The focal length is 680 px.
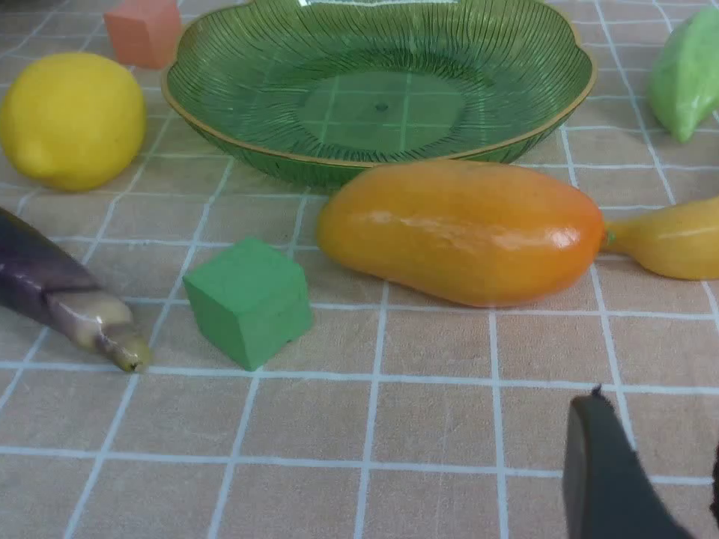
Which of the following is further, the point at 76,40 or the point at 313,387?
the point at 76,40

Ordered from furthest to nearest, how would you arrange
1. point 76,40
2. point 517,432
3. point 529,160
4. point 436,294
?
point 76,40
point 529,160
point 436,294
point 517,432

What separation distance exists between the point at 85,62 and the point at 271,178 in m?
0.11

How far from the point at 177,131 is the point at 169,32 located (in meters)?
0.10

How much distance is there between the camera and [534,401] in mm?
260

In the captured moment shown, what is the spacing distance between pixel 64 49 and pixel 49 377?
1.077 feet

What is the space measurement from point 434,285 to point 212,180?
163 millimetres

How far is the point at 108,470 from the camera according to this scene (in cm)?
25.1

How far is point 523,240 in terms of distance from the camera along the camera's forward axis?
26.1cm

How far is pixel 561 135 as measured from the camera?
15.86 inches

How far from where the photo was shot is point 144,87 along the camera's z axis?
47.3cm

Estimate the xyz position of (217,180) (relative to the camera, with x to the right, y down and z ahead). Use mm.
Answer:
(-79, -50, 386)

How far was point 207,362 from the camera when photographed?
28.6cm

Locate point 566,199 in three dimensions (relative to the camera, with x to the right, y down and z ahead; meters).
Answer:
(0.084, -0.029, 0.272)

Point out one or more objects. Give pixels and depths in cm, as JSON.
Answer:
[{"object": "mango", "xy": [460, 228], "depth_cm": 26.7}]

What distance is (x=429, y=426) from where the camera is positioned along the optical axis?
0.26 metres

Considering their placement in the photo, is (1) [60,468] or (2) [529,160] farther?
(2) [529,160]

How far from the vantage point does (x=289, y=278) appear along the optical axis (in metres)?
0.27
